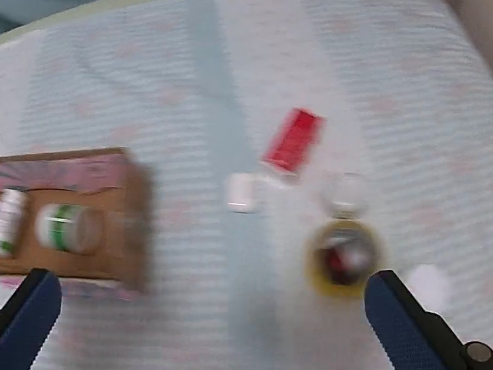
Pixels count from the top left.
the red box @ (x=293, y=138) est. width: 5.0 cm
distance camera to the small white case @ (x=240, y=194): 48.9 cm
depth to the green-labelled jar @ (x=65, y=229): 44.8 cm
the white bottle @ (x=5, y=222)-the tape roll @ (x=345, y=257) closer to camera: the tape roll
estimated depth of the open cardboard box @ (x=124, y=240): 40.8 cm
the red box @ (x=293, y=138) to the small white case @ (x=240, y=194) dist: 10.6 cm
